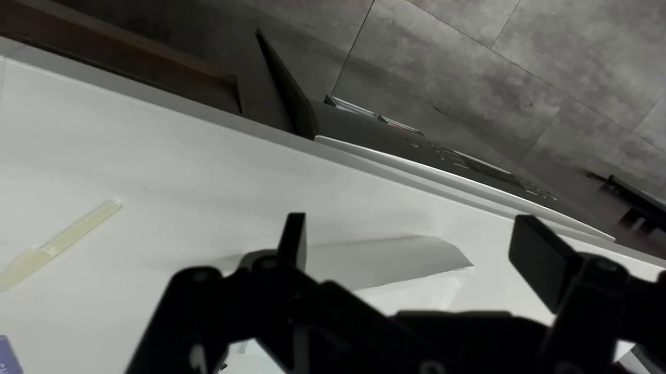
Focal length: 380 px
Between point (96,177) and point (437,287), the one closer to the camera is point (96,177).
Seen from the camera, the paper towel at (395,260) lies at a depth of 42 centimeters.
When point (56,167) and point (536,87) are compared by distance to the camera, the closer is point (56,167).
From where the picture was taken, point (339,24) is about 114 centimeters away.
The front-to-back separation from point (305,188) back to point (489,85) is 98 centimeters.
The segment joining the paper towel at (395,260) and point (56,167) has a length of 33 centimeters.
